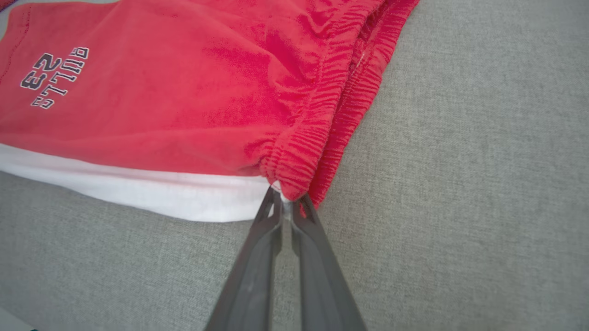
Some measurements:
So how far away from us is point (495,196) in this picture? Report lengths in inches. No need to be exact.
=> Point (495,196) sits about 4 inches away.
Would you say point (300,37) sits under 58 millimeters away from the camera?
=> No.
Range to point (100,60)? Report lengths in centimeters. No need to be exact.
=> Its depth is about 16 centimeters.
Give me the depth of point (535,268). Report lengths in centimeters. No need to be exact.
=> 9 centimeters.
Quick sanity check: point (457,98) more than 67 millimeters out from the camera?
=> Yes.
